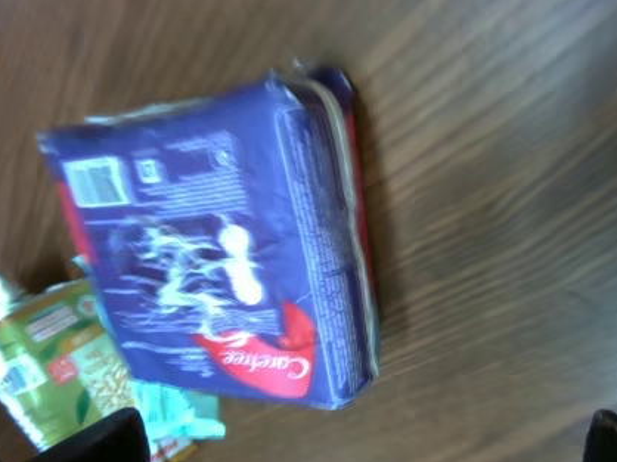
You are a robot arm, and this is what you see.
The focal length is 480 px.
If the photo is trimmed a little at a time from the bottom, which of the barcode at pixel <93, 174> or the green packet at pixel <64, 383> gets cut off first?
The green packet.
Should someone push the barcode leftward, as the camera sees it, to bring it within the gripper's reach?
No.
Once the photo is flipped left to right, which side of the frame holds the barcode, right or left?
Right.
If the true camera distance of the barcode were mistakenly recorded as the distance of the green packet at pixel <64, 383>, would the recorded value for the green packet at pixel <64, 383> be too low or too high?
Too low.
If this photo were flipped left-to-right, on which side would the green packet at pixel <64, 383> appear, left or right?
Right.
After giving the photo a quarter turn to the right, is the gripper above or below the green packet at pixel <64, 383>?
Below.
